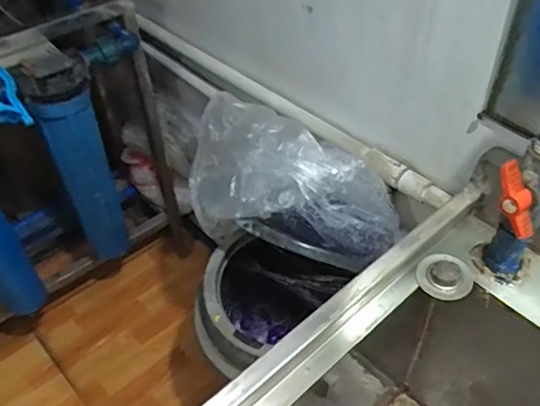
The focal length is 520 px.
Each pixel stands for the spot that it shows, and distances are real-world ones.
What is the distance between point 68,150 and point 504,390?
1029 mm

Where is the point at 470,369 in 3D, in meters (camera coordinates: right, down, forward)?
(0.379, 0.313, 0.942)

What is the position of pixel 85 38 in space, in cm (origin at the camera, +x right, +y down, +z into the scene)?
(-39.9, -35.7, 121.5)

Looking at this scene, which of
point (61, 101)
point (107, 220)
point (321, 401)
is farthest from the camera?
point (107, 220)

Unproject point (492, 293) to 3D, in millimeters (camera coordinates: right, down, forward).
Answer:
(280, 113, 632)

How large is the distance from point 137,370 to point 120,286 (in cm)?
35.7

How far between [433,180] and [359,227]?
0.172 m

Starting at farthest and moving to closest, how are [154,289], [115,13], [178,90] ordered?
[154,289] > [178,90] > [115,13]

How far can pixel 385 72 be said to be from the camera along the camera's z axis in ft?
2.877

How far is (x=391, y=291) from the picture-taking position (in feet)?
2.095

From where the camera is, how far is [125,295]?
1.873m

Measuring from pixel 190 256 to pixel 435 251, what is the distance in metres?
1.406

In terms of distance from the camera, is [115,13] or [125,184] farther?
[125,184]

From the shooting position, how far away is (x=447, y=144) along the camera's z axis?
833 mm

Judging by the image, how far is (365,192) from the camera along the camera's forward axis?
0.851 meters

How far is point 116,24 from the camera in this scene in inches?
49.30

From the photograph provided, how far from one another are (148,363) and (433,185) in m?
1.146

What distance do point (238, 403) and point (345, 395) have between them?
531 millimetres

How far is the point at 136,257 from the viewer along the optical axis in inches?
77.48

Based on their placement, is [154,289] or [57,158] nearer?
[57,158]

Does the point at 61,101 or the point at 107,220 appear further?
the point at 107,220

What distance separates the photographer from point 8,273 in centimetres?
125.1

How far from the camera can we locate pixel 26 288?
52.39 inches
